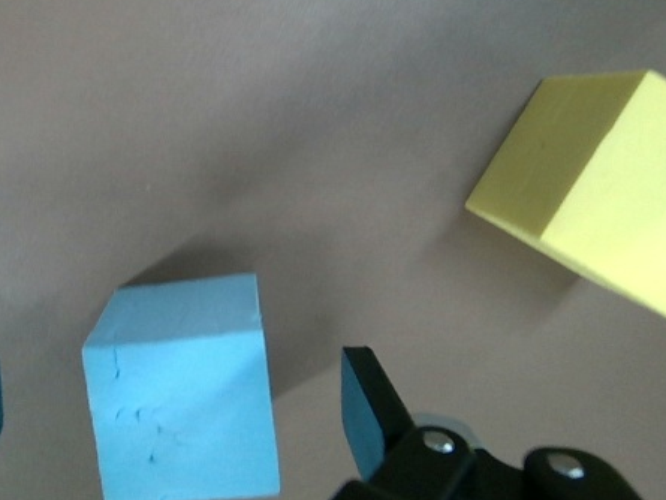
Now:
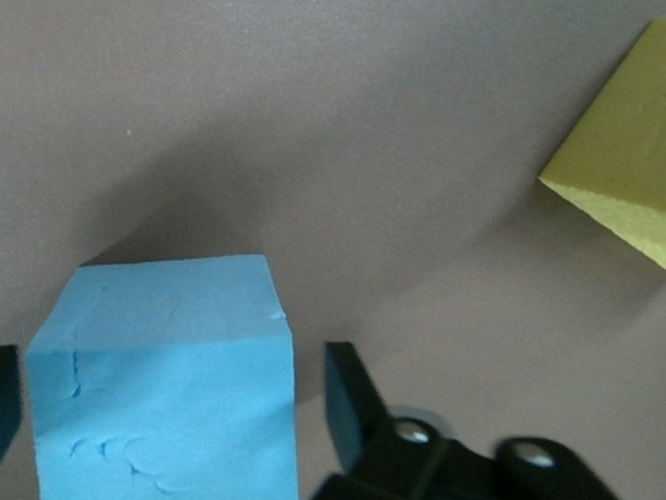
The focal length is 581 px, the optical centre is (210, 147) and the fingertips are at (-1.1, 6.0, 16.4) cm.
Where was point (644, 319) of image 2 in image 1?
[561, 312]
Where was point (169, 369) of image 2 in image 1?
[179, 358]
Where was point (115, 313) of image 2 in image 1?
[143, 321]
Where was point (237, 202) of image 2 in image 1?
[232, 235]
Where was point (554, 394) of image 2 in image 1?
[494, 375]
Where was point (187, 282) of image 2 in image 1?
[195, 296]
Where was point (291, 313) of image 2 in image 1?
[272, 317]
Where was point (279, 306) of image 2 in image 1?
[258, 311]
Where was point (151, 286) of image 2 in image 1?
[169, 300]
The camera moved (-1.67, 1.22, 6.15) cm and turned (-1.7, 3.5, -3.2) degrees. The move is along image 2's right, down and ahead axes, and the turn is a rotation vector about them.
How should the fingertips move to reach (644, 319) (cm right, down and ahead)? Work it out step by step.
Match in image 1: (561, 312)
Lens distortion: small
Without the rotation = (561, 312) rotated by (1.7, -3.5, 3.2) degrees = (503, 306)
Shift in x = 503 − 644 = -141 px
Pixels from centre = 503 − 210 = 293 px
Depth = (focal length × move right − pixels from centre × move ahead) / shift = (581 × (-1.67) − 293 × 6.15) / (-141) = (-970.27 − 1801.95) / (-141) = -2772.22 / (-141) = 19.7 cm
Right of the camera ≈ 14.9 cm
Down from the camera ≈ 5.9 cm
From the fingertips = (right, down, depth) − fingertips = (14.9, 5.9, 19.7) − (-1.1, 6.0, 16.4) = (16.0, -0.1, 3.3) cm
Would the fingertips close on that exact spot? no
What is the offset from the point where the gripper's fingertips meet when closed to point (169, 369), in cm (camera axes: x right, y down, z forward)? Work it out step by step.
Match in image 1: (179, 358)
Lens distortion: small
Without the rotation = (179, 358) rotated by (1.7, -3.5, 3.2) degrees = (133, 337)
Shift in x = 133 − 169 = -36 px
Pixels from centre = 133 − 210 = -77 px
Depth = (focal length × move right − pixels from centre × move ahead) / shift = (581 × (-1.67) − (-77) × 6.15) / (-36) = (-970.27 − (-473.55)) / (-36) = -496.72 / (-36) = 13.8 cm
Right of the camera = (x − centre x) × depth / focal length = (169 − 210) × 13.8 / 581 = -1.0 cm
Down from the camera = (y − centre y) × depth / focal length = (369 − 147) × 13.8 / 581 = 5.3 cm
From the fingertips = (right, down, depth) − fingertips = (-1.0, 5.3, 13.8) − (-1.1, 6.0, 16.4) = (0.1, -0.7, -2.6) cm
Would the fingertips close on that exact spot? yes
